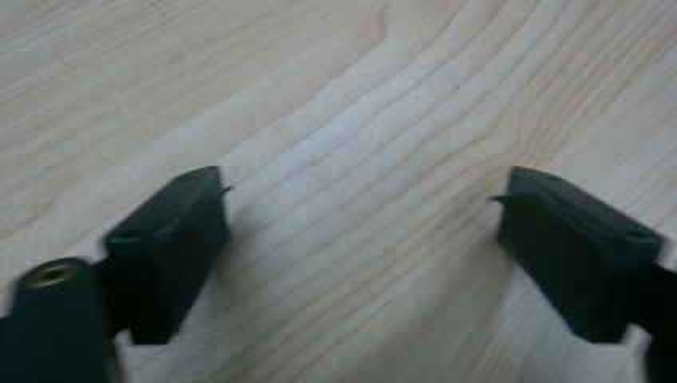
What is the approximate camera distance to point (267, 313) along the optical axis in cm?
9.4

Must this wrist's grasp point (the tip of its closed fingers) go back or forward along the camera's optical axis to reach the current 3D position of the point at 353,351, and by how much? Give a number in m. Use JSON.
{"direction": "back", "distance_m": 0.021}

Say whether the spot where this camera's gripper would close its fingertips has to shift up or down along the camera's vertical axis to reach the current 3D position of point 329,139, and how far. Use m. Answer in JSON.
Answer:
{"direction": "up", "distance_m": 0.019}

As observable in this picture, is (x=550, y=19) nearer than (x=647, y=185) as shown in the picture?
No

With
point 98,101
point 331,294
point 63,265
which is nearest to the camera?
point 63,265

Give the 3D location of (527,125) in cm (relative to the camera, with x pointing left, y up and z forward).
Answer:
(-6.5, 2.3, 11.9)

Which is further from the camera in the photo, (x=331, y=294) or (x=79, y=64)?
(x=79, y=64)

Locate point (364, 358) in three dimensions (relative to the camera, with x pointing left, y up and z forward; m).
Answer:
(-0.007, -0.043, 0.090)

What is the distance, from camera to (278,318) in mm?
94

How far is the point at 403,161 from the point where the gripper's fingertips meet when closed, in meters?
0.016

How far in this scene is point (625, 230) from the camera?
0.062 m

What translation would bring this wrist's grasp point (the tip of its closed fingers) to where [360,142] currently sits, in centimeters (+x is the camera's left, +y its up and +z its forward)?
(0.3, 1.8, 0.4)

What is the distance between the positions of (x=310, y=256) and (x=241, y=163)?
3.8 cm

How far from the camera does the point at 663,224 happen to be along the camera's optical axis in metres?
0.105

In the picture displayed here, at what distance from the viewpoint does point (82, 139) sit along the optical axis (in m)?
0.115

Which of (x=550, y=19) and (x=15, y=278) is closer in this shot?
(x=15, y=278)

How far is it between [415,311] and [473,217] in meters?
0.034

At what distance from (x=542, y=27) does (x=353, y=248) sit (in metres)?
0.119

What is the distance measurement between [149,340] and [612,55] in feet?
0.578

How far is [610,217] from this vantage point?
66 millimetres

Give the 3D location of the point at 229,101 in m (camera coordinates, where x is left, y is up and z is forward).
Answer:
(0.039, 0.032, 0.122)

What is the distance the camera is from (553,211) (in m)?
0.072

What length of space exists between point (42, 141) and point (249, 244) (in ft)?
0.265

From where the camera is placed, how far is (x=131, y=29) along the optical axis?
0.443ft

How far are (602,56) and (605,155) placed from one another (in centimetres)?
4.5

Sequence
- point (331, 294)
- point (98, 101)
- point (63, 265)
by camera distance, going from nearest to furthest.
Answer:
point (63, 265) → point (331, 294) → point (98, 101)

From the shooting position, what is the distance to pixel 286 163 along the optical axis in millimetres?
112
